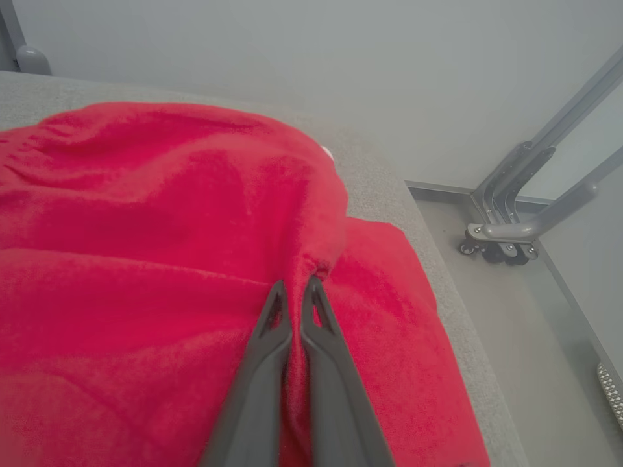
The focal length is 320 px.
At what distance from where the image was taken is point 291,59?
50.7 cm

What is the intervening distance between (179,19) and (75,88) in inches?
9.95

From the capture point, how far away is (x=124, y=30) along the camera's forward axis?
442mm

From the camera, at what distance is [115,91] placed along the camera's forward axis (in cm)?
26.3

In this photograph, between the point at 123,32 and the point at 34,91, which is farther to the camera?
the point at 123,32

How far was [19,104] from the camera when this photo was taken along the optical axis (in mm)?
228

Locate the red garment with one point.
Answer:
(136, 259)

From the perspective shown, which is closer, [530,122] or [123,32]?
[123,32]

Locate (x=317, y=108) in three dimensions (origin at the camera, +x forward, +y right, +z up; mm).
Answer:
(568, 8, 213)

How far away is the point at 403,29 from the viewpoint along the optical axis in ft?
1.635

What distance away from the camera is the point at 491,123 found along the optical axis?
0.639 meters

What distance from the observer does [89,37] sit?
44.0cm

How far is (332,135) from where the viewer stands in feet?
1.039

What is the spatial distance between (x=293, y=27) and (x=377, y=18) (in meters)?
0.121

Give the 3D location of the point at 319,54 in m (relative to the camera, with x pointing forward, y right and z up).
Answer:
(0.508, 0.011, 0.270)

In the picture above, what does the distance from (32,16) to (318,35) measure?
1.269 feet

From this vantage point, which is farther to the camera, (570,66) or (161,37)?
(570,66)
